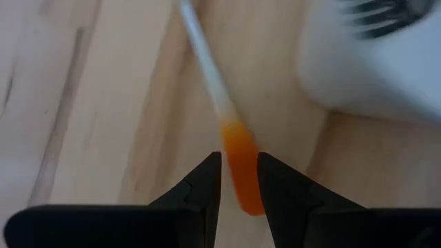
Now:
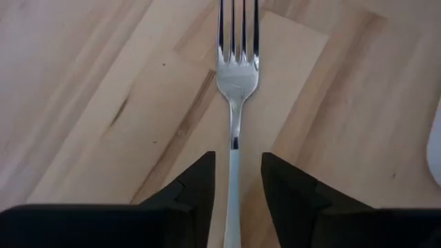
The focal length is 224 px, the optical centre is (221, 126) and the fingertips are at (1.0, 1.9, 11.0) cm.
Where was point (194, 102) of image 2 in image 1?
[71, 65]
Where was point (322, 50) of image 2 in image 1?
out of view
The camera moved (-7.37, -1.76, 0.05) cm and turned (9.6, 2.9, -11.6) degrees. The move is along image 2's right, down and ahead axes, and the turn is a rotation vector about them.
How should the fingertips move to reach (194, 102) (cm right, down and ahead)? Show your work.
In image 1: (71, 65)
Lens distortion: small
Without the rotation = (71, 65) rotated by (-9.6, -2.9, 11.6) degrees = (73, 73)
Parallax in x = 73 - 194 = -121 px
Pixels from centre = 73 - 221 = -148 px
Depth = (focal length · move right - pixels from centre · move ahead) / parallax = (224 · (-7.37) - (-148) · 0.05) / (-121) = (-1650.88 - (-7.4)) / (-121) = -1643.48 / (-121) = 13.6 cm
Right of the camera = (x - centre x) · depth / focal length = (194 - 221) · 13.6 / 224 = -1.6 cm
Down from the camera = (y - centre y) · depth / focal length = (102 - 126) · 13.6 / 224 = -1.5 cm
Offset = (right, down, depth) - fingertips = (-1.6, -1.5, 13.6) - (1.0, 1.9, 11.0) = (-2.6, -3.4, 2.6) cm
Between the fingers? no
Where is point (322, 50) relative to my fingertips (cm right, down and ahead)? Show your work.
In image 1: out of view, so can't triangulate
Depth by eye ≈ 13.1 cm
Right of the camera = (x - centre x) · depth / focal length = (322 - 221) · 13.1 / 224 = 5.9 cm
Down from the camera = (y - centre y) · depth / focal length = (50 - 126) · 13.1 / 224 = -4.4 cm
Offset = (right, down, depth) - fingertips = (5.9, -4.4, 13.1) - (1.0, 1.9, 11.0) = (4.9, -6.3, 2.1) cm
Between the fingers? no
